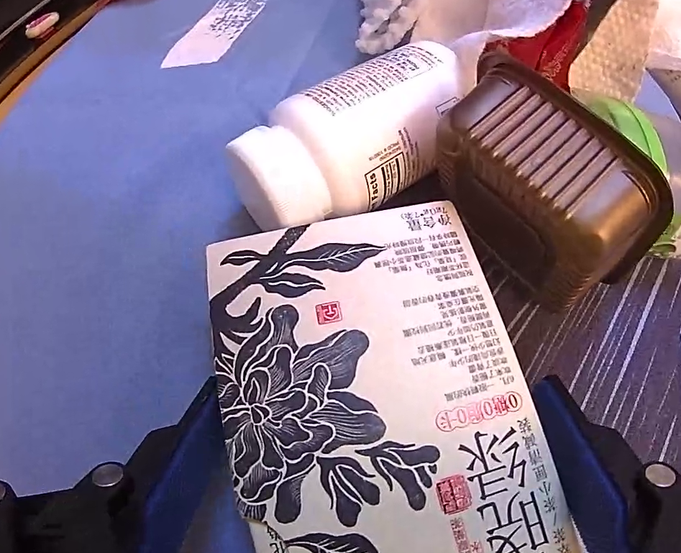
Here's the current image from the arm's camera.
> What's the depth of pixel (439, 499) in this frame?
~3 in.
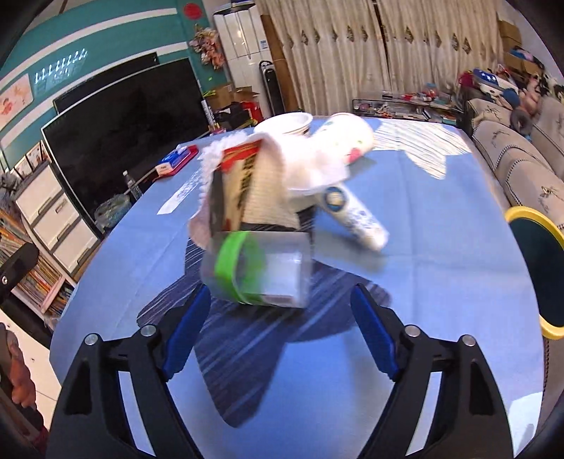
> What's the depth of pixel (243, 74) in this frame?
~79 in.
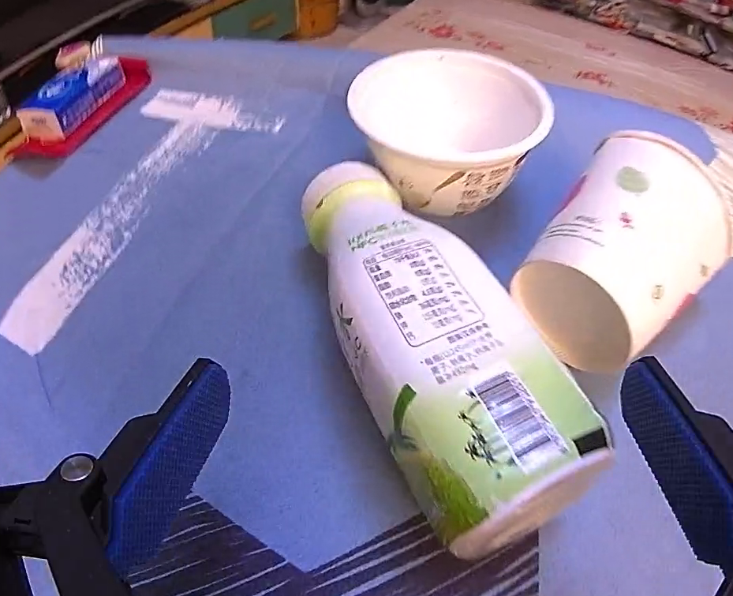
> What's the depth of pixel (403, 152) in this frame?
~7 in.
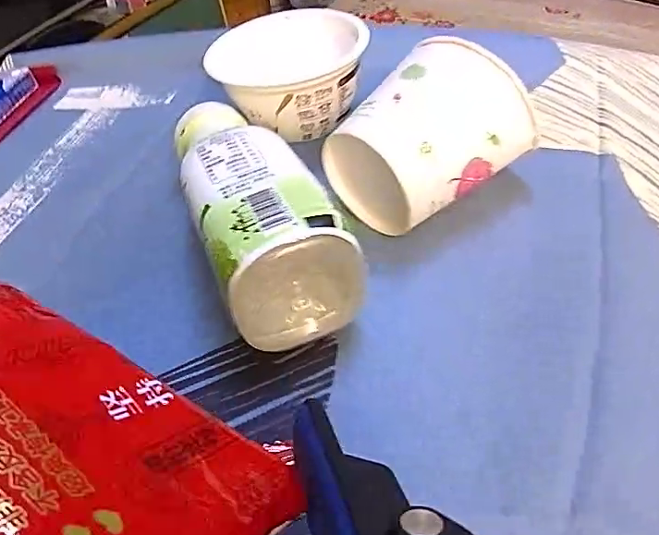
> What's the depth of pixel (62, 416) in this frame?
~3 in.
